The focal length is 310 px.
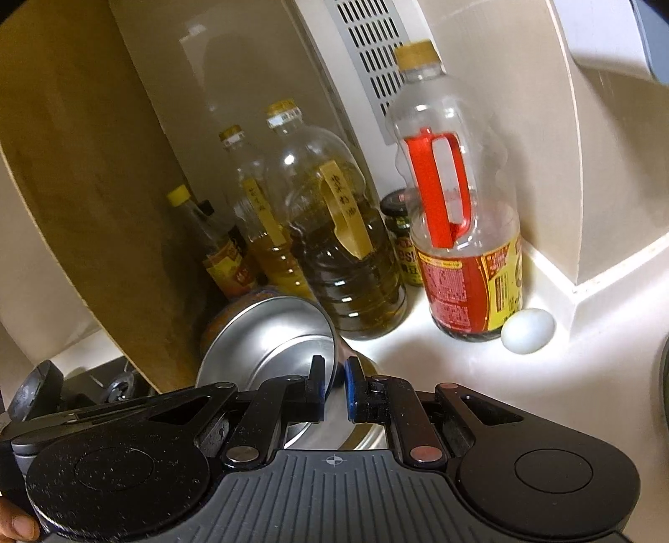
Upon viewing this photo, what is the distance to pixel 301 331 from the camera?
7.95 inches

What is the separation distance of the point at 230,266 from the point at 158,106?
0.334 metres

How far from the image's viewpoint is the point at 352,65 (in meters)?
0.311

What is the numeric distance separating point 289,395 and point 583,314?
0.996ft

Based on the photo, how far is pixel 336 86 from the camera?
327mm

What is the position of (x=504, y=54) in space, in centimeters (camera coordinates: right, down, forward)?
(15.5, -21.2, 18.5)

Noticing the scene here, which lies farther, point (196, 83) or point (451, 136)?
point (196, 83)

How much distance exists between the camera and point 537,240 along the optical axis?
0.287m

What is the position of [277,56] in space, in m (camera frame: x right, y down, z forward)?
(-0.083, -0.390, 0.404)

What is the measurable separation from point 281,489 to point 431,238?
0.242m

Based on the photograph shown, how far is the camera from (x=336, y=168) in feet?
0.896

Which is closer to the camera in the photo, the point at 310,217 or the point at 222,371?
the point at 222,371

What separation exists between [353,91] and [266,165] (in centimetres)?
15.2

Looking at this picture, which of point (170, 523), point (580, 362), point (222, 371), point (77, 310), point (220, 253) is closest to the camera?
point (170, 523)

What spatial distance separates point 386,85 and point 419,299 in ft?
0.934

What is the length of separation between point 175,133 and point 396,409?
0.576m

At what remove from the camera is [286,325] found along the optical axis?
0.669ft

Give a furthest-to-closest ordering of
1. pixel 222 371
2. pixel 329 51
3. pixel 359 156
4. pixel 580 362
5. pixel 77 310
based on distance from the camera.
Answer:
pixel 77 310, pixel 359 156, pixel 329 51, pixel 580 362, pixel 222 371

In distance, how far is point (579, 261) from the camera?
221 millimetres

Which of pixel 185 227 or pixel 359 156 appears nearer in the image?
pixel 359 156

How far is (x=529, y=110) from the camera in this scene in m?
0.199

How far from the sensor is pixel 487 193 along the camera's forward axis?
0.748ft

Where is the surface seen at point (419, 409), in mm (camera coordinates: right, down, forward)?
(24, 31, 77)
